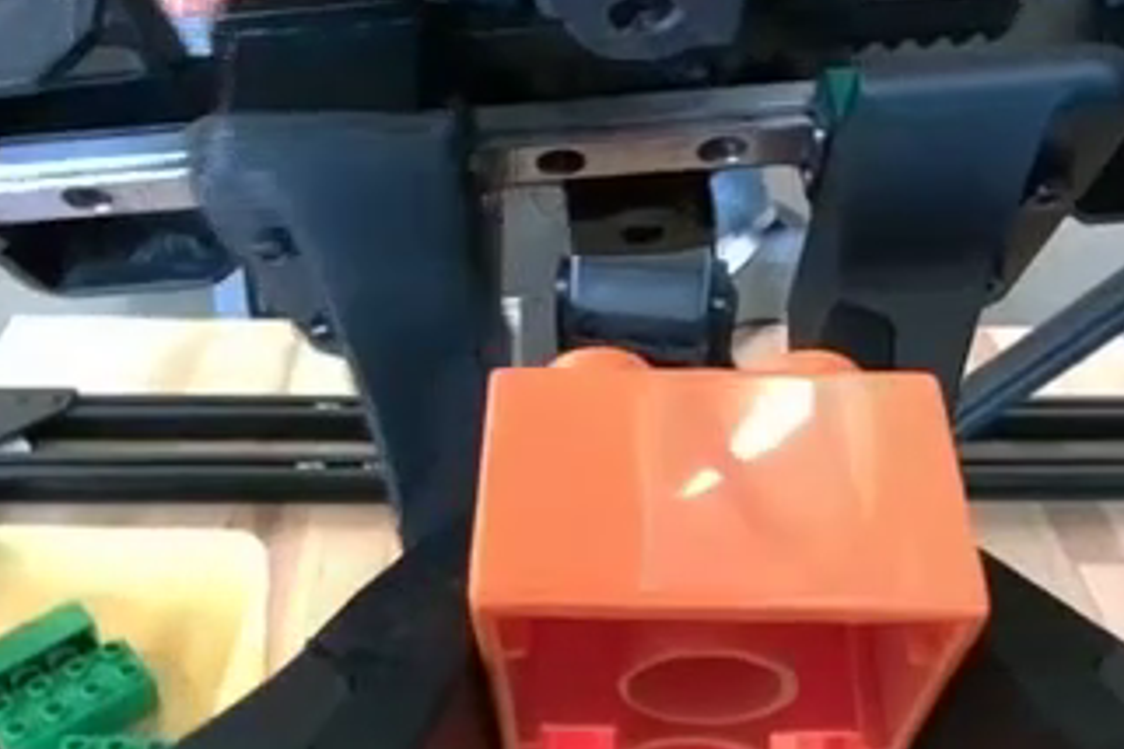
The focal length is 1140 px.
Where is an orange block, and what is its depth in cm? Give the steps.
Position in the image: (730, 603)
Endpoints: (473, 621), (977, 629)
Apparent size = sqrt((977 - 473)**2 + (629 - 621)**2) = 504 px
Actual size ~ 3.3 cm
Distance from the camera = focal length * actual size / apparent size = 1140 * 3.3 / 504 = 7.5 cm
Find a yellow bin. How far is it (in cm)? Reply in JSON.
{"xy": [169, 582], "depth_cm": 51.3}
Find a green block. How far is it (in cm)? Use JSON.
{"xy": [54, 638], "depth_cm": 48.5}
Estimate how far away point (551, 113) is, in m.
0.143
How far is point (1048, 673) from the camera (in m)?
0.072
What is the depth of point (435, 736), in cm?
7.4
